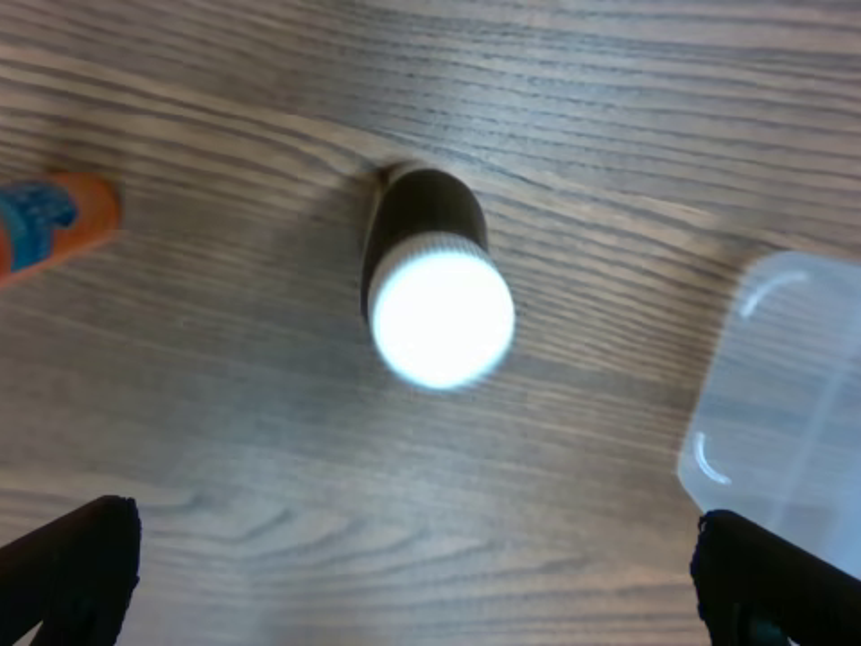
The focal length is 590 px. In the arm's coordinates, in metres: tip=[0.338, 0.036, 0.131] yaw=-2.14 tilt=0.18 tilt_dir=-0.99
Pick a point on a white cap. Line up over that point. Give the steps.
White cap: pixel (442, 316)
Where the gripper would land: (387, 306)
Offset right in the image ≈ 0.009 m
Offset up in the image ≈ 0.027 m
Image right, in the arm's axes = (cos(yaw), sin(yaw)) = (cos(-2.14), sin(-2.14)) = (-0.539, -0.842)
Image up, in the arm's axes = (-sin(yaw), cos(yaw)) = (0.842, -0.539)
Move = offset right × image right + offset up × image up = 0.009 × (-0.539, -0.842) + 0.027 × (0.842, -0.539) = (0.018, -0.022) m
New position = tip + move = (0.338, 0.036) + (0.018, -0.022) = (0.356, 0.014) m
Length of the move = √(0.018² + (-0.022)²) = 0.028 m
Lined up before the move (within 0.02 m)? 0.028 ≥ 0.02, so no
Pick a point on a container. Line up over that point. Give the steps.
Container: pixel (836, 438)
Where the gripper would land: (387, 306)
Offset right in the image ≈ 0.204 m
Offset up in the image ≈ -0.065 m
Image right, in the arm's axes = (cos(yaw), sin(yaw)) = (cos(-2.14), sin(-2.14)) = (-0.539, -0.842)
Image up, in the arm's axes = (-sin(yaw), cos(yaw)) = (0.842, -0.539)
Move = offset right × image right + offset up × image up = 0.204 × (-0.539, -0.842) + (-0.065) × (0.842, -0.539) = (-0.165, -0.137) m
New position = tip + move = (0.338, 0.036) + (-0.165, -0.137) = (0.173, -0.101) m
Length of the move = √((-0.165)² + (-0.137)²) = 0.214 m
Lined up before the move (within 0.02 m)? 0.214 ≥ 0.02, so no
